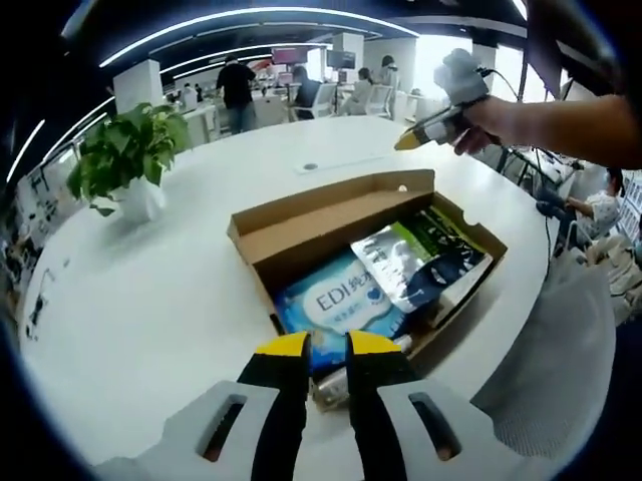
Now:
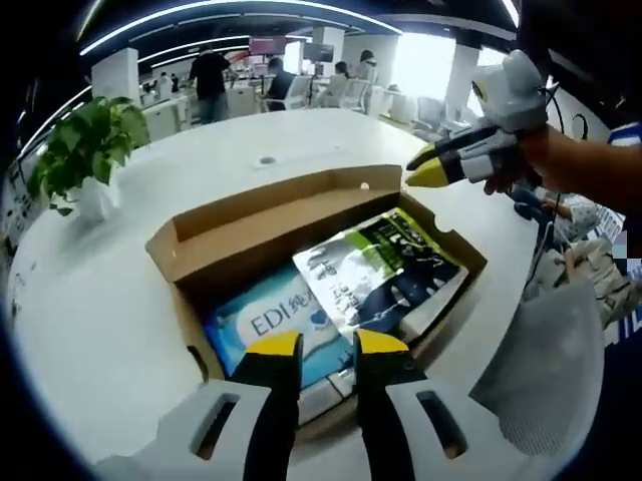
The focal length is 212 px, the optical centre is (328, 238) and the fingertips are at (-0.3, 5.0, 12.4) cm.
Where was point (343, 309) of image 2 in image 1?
[395, 285]
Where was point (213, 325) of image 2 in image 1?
[280, 305]
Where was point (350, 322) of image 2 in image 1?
[400, 295]
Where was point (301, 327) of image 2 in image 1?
[359, 302]
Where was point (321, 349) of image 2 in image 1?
[377, 320]
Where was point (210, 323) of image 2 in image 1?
[278, 303]
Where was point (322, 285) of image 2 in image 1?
[376, 267]
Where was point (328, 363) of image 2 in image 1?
[382, 332]
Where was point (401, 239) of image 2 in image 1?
[437, 231]
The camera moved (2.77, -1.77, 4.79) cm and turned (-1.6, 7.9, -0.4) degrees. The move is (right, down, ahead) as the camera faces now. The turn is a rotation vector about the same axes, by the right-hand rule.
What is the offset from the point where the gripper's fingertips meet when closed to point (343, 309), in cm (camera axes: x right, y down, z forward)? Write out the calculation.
In image 1: (395, 285)
Lens distortion: small
Corrected for the turn = (395, 285) rotated by (1.6, -7.9, 0.4) degrees = (363, 278)
Parallax in y = 278 - 309 = -31 px
Pixels from centre = 278 - 238 = 40 px
Depth = (focal length * move down - pixels from centre * move ahead) / parallax = (212 * (-1.77) - 40 * 4.79) / (-31) = (-375.24 - 191.6) / (-31) = -566.84 / (-31) = 18.3 cm
Right of the camera ≈ 1.3 cm
Down from the camera ≈ 6.3 cm
Offset = (right, down, depth) - fingertips = (1.3, 6.3, 18.3) - (-0.3, 5.0, 12.4) = (1.6, 1.3, 5.9) cm
Between the fingers? no
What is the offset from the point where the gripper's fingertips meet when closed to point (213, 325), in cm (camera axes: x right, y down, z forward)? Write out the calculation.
In image 1: (280, 305)
Lens distortion: too large to triangulate
Estimated depth ≈ 17.6 cm
Right of the camera ≈ -11.6 cm
Down from the camera ≈ 8.7 cm
Offset = (right, down, depth) - fingertips = (-11.6, 8.7, 17.6) - (-0.3, 5.0, 12.4) = (-11.3, 3.7, 5.2) cm
Between the fingers? no
